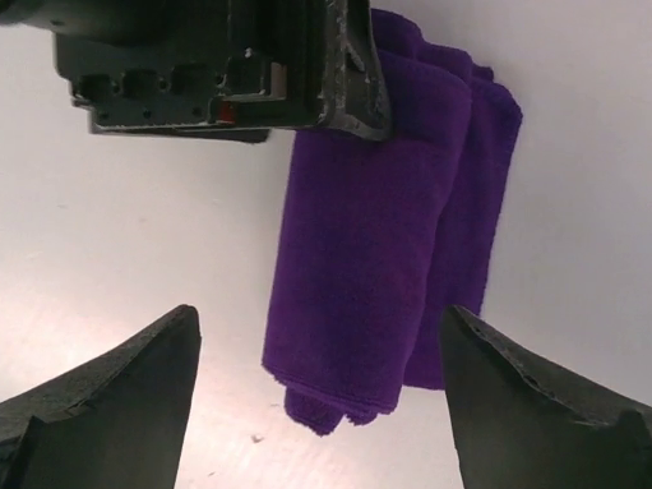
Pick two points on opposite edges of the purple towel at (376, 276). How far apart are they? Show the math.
Actual span ≈ 15.5 cm
Edge pixels: (347, 416), (426, 43)
Span in pixels = sqrt((426 - 347)^2 + (416 - 43)^2) = 381 px
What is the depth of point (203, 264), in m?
0.259
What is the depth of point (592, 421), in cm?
7.5
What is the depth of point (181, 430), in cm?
13.0
